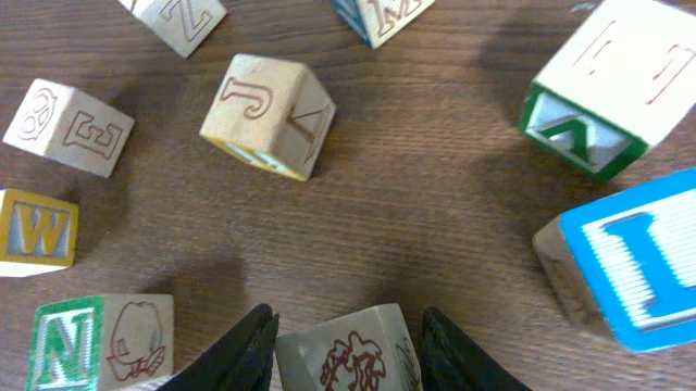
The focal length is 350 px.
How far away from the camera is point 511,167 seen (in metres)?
0.114

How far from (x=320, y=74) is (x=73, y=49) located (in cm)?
16.6

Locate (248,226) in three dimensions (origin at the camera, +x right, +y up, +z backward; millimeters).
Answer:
(-37, -13, -137)

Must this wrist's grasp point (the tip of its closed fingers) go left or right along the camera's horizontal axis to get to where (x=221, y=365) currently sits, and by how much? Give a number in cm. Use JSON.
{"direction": "left", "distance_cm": 2.2}

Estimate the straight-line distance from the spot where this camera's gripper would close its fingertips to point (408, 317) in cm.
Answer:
2.6

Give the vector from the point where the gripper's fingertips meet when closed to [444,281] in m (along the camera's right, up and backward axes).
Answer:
(0.031, 0.007, -0.016)

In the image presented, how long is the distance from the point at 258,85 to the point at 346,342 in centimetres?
8.1

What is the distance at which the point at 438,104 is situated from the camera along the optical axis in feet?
0.418

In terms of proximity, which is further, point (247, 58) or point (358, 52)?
point (358, 52)

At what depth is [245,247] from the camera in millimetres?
135

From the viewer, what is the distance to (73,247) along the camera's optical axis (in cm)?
16.0

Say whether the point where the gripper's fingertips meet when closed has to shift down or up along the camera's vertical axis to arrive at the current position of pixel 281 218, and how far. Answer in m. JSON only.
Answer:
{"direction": "up", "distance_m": 0.026}

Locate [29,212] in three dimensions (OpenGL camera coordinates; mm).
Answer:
(-131, -8, -146)

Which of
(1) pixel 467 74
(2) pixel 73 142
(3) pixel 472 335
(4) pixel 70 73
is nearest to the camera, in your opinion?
(3) pixel 472 335

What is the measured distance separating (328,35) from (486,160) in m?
0.086

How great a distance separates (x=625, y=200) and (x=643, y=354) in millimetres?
47

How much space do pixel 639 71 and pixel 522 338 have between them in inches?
2.92

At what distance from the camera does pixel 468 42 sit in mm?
131

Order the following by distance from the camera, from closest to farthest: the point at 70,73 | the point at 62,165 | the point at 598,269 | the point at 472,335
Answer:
the point at 598,269, the point at 472,335, the point at 62,165, the point at 70,73

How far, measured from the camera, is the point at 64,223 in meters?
0.158

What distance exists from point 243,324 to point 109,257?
0.110m

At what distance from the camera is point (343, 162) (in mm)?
133

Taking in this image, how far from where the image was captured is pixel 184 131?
0.161m

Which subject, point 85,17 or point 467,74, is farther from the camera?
point 85,17

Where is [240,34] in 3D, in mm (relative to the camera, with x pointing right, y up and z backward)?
(-50, 77, -168)

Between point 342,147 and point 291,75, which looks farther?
point 342,147

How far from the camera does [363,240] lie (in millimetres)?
122
